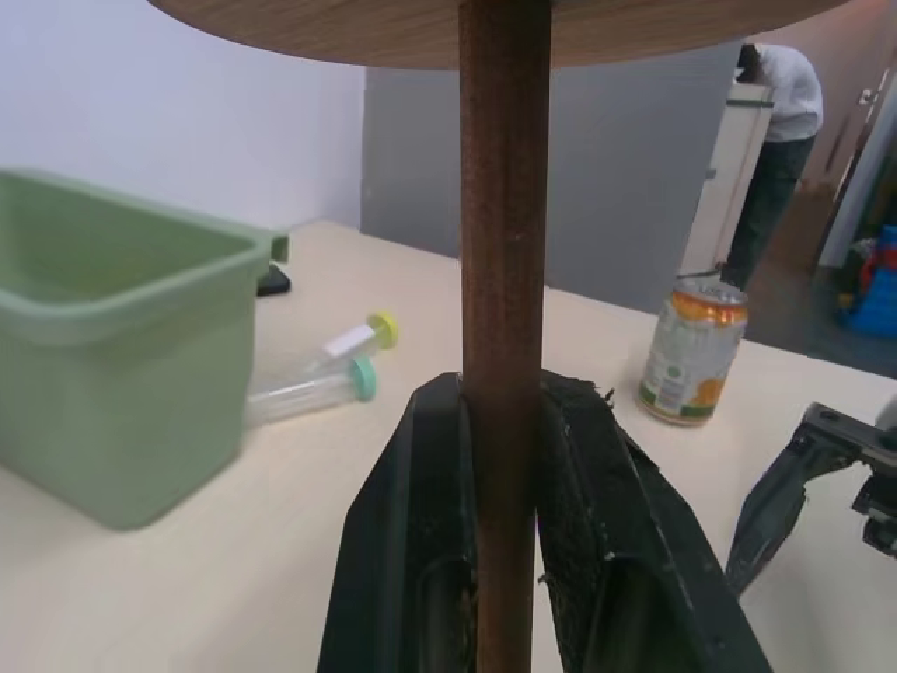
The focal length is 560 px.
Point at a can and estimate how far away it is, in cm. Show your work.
Pixel: (702, 321)
Edge pixels: (665, 419), (718, 280)
Span in the image = √((718 − 665)² + (419 − 280)²) = 149 px
Actual span ≈ 11.0 cm
Depth = focal length × actual span / span in the image = 560 × 11.0 / 149 = 41.3 cm
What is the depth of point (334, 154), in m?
0.84
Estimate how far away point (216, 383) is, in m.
0.30
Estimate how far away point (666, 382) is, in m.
0.41
